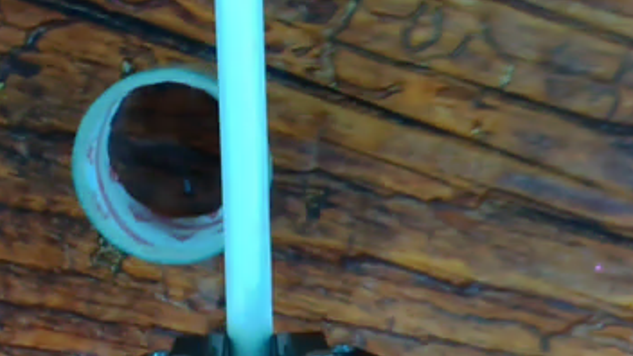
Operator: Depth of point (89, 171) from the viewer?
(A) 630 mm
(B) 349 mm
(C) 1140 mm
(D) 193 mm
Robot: B
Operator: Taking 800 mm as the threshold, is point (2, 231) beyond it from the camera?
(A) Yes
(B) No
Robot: B
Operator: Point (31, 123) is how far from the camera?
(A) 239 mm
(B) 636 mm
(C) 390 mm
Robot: C
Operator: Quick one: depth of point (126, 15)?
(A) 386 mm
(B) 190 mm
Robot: A
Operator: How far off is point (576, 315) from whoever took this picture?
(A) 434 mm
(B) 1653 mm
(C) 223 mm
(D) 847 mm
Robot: A
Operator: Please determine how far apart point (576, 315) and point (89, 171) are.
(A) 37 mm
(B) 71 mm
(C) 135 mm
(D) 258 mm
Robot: D
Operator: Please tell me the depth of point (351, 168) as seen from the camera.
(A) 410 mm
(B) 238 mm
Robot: A
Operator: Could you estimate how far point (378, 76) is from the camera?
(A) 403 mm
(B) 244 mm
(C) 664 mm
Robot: A
